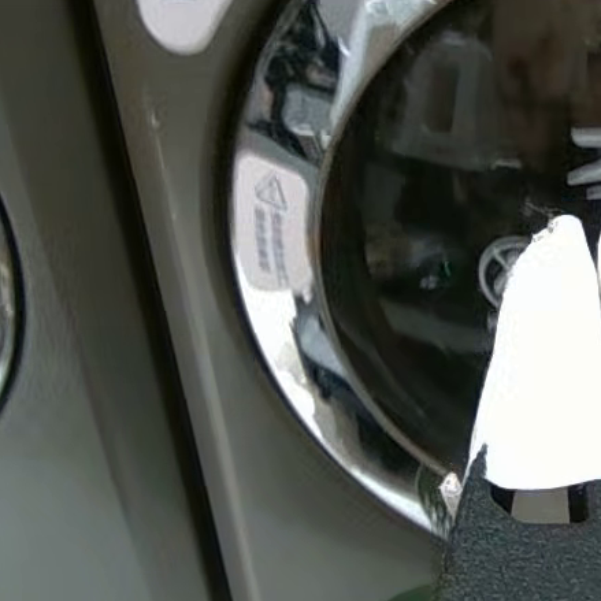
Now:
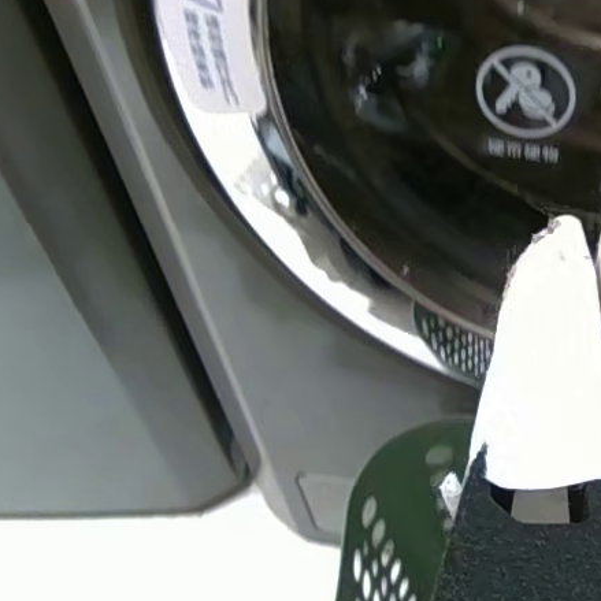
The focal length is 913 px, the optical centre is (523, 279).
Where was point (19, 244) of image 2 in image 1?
[73, 417]
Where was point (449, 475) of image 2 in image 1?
out of view
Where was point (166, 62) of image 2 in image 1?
[233, 252]
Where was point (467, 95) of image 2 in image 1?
[472, 282]
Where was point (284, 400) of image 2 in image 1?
[289, 575]
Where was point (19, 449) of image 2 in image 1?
out of view
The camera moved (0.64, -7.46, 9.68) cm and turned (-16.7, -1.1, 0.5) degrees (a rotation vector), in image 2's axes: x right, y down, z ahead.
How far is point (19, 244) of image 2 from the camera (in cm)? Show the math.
In image 1: (73, 417)
Lens distortion: small
With the camera's turn undone = (73, 417) rotated by (16.7, 1.1, -0.5) degrees = (96, 153)
Disparity in y = 153 − 244 = -91 px
Pixels from centre = 153 − 279 = -126 px
Depth = (focal length × move down − pixels from centre × move ahead) / disparity = (913 × (-7.46) − (-126) × 9.68) / (-91) = (-6810.98 − (-1219.68)) / (-91) = -5591.3 / (-91) = 61.4 cm
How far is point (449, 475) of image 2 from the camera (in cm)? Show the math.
In image 1: out of view, so can't triangulate
Depth ≈ 67.8 cm
